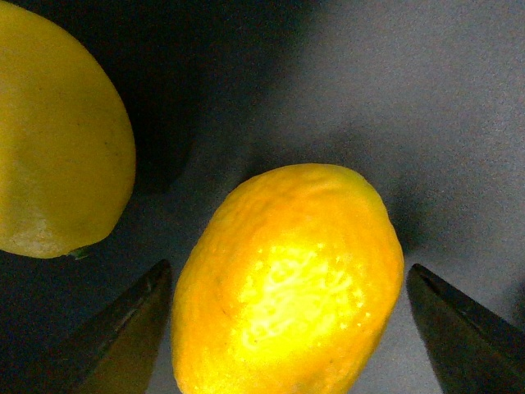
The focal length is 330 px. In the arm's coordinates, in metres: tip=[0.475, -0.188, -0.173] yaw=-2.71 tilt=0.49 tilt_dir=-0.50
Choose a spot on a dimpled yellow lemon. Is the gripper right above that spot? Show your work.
Dimpled yellow lemon: at (287, 247)
Spot straight below the gripper: (288, 274)
Error right in the picture ≈ 0.006 m
Error up in the picture ≈ 0.017 m
Picture right, in the arm's axes = (cos(yaw), sin(yaw)) = (cos(-2.71), sin(-2.71)) = (-0.908, -0.418)
Picture up, in the arm's axes = (-sin(yaw), cos(yaw)) = (0.418, -0.908)
Move = error right × picture right + error up × picture up = 0.006 × (-0.908, -0.418) + 0.017 × (0.418, -0.908) = (0.002, -0.018) m
Target = tip + move = (0.475, -0.188) + (0.002, -0.018) = (0.477, -0.206) m
Length of the move = √(0.002² + (-0.018)²) = 0.018 m
Lined up (within 0.02 m)? 0.018 < 0.02, so yes
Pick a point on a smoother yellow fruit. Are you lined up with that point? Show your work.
Smoother yellow fruit: at (57, 139)
Spot straight below the gripper: (288, 274)
Error right in the picture ≈ -0.054 m
Error up in the picture ≈ 0.039 m
Picture right, in the arm's axes = (cos(yaw), sin(yaw)) = (cos(-2.71), sin(-2.71)) = (-0.908, -0.418)
Picture up, in the arm's axes = (-sin(yaw), cos(yaw)) = (0.418, -0.908)
Move = error right × picture right + error up × picture up = -0.054 × (-0.908, -0.418) + 0.039 × (0.418, -0.908) = (0.065, -0.013) m
Target = tip + move = (0.475, -0.188) + (0.065, -0.013) = (0.540, -0.201) m
Length of the move = √(0.065² + (-0.013)²) = 0.066 m
Lined up (within 0.02 m)? 0.066 ≥ 0.02, so no
